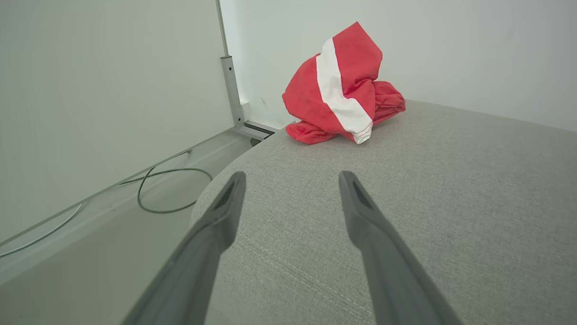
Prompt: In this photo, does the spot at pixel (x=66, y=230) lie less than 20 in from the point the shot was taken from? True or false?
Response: False.

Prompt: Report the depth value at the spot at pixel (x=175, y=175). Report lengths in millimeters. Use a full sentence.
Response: The z-distance from the camera to the spot at pixel (x=175, y=175) is 972 mm.

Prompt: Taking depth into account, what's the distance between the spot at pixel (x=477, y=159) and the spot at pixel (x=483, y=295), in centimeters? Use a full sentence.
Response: The actual distance between the spot at pixel (x=477, y=159) and the spot at pixel (x=483, y=295) is close to 18.7 cm.

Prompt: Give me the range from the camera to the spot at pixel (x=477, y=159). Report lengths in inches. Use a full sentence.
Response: Measured from the camera, the spot at pixel (x=477, y=159) is 11.8 in away.

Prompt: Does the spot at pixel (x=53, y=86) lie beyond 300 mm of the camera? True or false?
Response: True.

